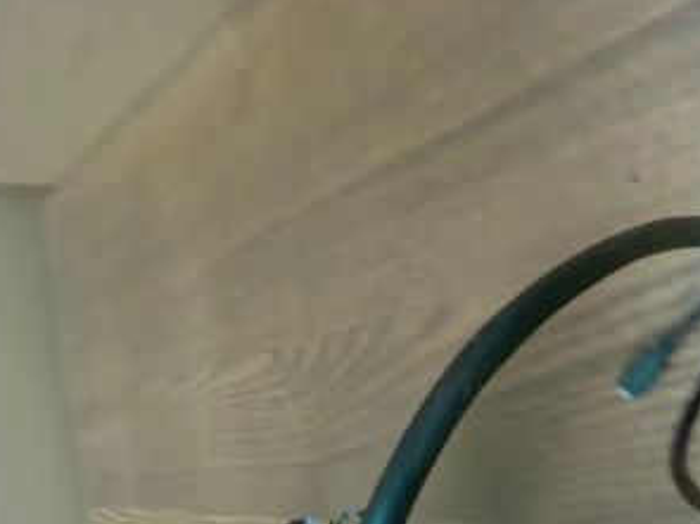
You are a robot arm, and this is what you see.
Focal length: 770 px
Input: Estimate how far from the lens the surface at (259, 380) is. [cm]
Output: About 58.1 cm from the camera.
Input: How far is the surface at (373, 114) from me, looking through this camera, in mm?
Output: 463 mm, roughly.
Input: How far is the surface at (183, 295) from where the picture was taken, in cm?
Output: I'd estimate 67.3 cm.
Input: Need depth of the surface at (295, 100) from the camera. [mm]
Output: About 524 mm.
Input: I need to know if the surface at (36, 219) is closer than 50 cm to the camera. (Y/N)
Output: N
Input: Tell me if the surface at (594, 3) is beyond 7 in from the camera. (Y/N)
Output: Y
